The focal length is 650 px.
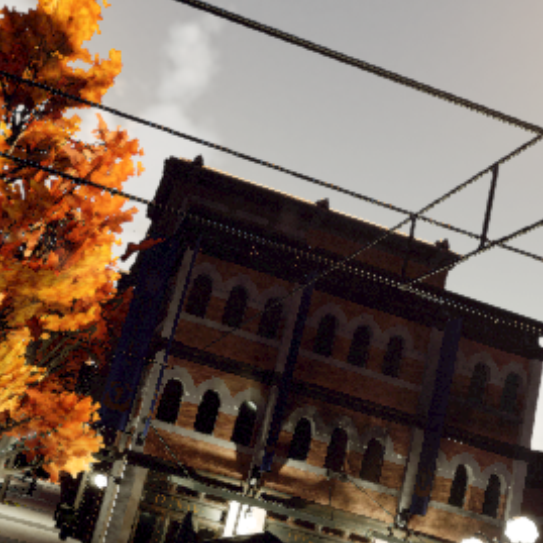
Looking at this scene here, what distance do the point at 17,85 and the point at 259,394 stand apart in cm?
950

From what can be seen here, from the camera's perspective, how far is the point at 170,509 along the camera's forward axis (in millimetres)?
15022

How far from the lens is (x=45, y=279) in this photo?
8.71 meters

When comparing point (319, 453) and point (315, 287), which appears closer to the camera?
point (319, 453)

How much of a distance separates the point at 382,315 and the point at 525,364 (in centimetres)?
434

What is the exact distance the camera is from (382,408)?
17.1m

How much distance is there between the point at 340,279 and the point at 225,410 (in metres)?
4.75

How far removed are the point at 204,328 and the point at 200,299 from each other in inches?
31.1

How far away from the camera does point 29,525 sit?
21.7 m

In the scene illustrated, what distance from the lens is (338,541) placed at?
636 inches

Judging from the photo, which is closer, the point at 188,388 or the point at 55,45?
the point at 55,45

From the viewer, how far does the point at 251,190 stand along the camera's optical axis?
2469 centimetres

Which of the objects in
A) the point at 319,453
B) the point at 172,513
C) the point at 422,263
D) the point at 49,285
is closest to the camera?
the point at 49,285

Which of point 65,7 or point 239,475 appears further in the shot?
point 239,475

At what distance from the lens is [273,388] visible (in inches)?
641

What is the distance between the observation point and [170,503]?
15096 millimetres

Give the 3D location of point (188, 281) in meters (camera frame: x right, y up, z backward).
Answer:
(-2.05, -0.29, -15.37)

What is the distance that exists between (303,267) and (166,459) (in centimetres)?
612

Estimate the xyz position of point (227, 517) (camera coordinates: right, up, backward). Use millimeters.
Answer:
(-1126, -6042, -15265)

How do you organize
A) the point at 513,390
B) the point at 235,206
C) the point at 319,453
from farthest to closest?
the point at 235,206 > the point at 513,390 > the point at 319,453

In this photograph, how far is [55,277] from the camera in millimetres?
8785

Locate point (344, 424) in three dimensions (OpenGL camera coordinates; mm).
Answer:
(1768, -4008, -16784)

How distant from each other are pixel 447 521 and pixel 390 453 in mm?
2299
